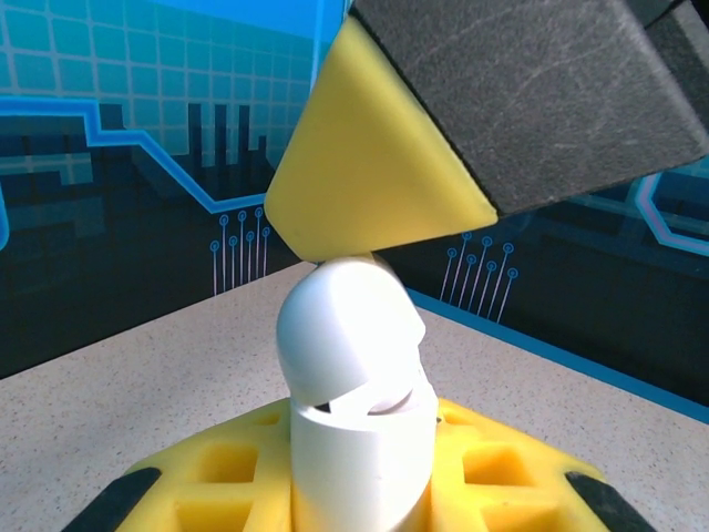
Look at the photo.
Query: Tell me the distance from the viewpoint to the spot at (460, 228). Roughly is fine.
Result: 0.06m
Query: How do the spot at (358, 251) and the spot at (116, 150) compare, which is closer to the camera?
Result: the spot at (358, 251)
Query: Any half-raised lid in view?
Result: yes
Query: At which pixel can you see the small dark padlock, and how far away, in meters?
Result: This image doesn't seem to have a small dark padlock in it.
